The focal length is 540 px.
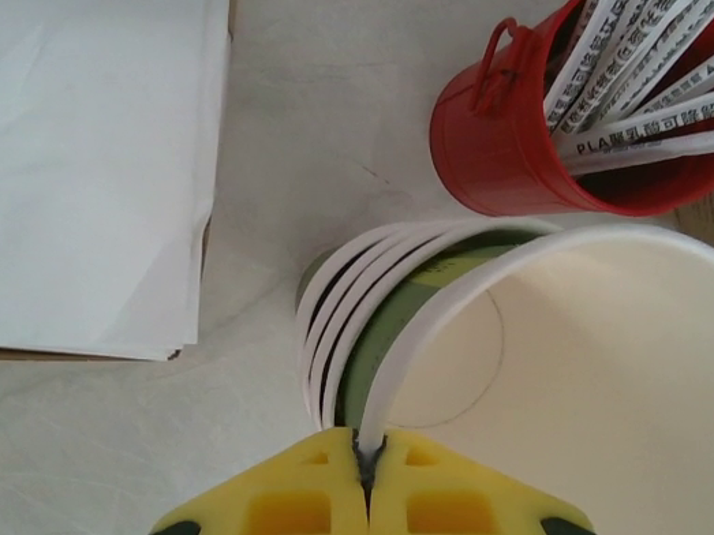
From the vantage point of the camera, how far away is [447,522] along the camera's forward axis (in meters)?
0.071

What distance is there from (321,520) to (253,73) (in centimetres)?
25.1

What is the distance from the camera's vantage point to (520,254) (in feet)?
0.274

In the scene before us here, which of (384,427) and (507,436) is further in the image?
(507,436)

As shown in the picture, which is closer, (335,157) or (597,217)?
(335,157)

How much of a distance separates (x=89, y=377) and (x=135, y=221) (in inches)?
4.17

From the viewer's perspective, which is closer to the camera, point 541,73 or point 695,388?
point 695,388

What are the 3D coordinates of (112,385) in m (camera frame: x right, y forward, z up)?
(-0.125, 0.275, -0.060)

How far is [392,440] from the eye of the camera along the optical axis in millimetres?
84

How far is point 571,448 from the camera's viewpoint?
0.489 ft

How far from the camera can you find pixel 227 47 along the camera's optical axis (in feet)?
0.727

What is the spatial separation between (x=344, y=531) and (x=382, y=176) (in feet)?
0.824

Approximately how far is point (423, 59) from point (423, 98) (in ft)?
0.072

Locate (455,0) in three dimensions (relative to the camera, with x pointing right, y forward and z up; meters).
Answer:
(0.056, 0.299, 0.151)

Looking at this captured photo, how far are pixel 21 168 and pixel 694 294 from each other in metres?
0.220

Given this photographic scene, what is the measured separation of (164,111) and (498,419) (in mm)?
169

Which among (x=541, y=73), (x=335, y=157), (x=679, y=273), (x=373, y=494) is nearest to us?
(x=373, y=494)

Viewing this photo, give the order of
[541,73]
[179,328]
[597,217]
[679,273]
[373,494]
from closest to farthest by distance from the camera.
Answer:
1. [373,494]
2. [679,273]
3. [541,73]
4. [179,328]
5. [597,217]

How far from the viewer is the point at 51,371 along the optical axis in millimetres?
268

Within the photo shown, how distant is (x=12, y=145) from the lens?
0.199 meters

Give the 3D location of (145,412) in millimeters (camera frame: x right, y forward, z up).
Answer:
(-110, 280, -75)

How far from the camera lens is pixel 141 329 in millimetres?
215

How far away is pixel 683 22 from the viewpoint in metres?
0.198
